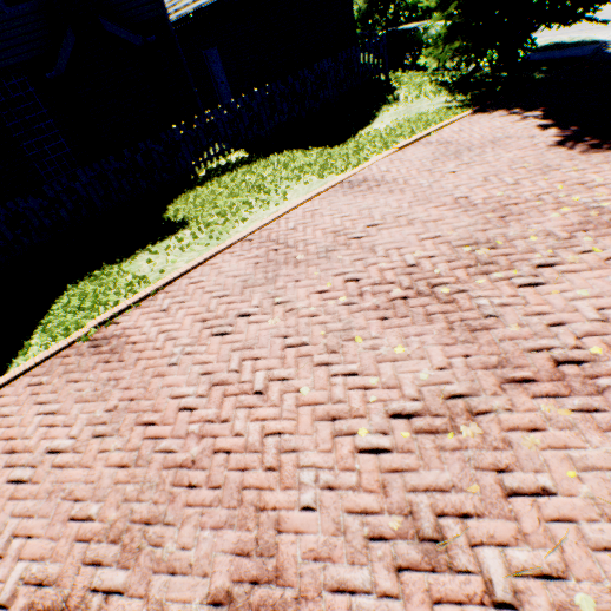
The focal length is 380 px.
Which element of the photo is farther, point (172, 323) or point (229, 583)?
point (172, 323)

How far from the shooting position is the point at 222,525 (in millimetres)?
2922

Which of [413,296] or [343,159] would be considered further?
[343,159]

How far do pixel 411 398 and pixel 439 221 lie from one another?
337cm

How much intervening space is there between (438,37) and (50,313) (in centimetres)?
1829

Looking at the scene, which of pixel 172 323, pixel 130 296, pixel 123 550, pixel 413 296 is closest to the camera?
pixel 123 550

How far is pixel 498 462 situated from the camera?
2900 mm

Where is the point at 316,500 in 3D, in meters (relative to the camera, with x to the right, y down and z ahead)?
(0.08, 1.54, 2.93)

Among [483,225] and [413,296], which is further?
[483,225]

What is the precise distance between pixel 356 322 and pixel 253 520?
237cm

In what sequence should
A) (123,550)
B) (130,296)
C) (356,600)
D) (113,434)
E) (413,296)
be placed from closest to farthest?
1. (356,600)
2. (123,550)
3. (113,434)
4. (413,296)
5. (130,296)

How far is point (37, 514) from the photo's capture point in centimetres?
332

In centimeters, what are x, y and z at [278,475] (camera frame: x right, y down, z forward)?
(-23, 145, 316)

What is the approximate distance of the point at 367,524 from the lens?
2.73 meters

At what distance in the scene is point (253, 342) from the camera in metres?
4.58

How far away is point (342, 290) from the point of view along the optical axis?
500 cm

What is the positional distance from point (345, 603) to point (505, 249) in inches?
170

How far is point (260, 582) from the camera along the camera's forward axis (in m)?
2.57

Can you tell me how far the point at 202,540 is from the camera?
113 inches

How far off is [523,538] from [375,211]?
16.9 feet

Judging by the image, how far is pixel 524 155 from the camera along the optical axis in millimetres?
7261

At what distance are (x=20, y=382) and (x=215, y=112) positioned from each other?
8.30 metres

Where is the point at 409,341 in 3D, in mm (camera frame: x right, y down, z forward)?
(1081, 386, 4046)
